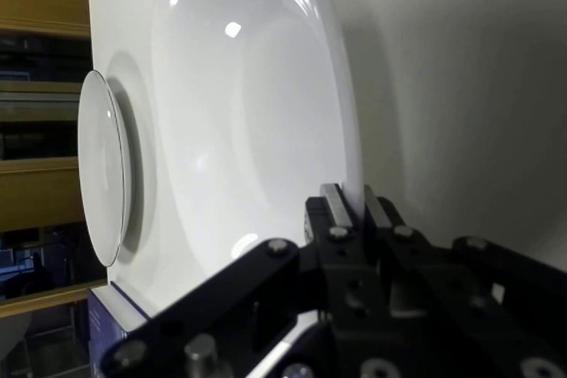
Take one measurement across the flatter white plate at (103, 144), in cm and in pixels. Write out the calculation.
True size ≈ 24.1 cm
Edge pixels: (99, 73), (111, 264)
Size in pixels = √((111 - 99)² + (264 - 73)²) = 191 px
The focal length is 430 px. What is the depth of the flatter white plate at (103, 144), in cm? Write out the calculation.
Distance = focal length · true size / size in pixels = 430 · 24.1 / 191 = 54.3 cm
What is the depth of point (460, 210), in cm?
16.2
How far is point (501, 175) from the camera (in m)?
0.148
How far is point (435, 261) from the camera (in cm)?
11.4
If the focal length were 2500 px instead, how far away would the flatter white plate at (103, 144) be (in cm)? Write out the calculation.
Distance = focal length · true size / size in pixels = 2500 · 24.1 / 191 = 315.4 cm
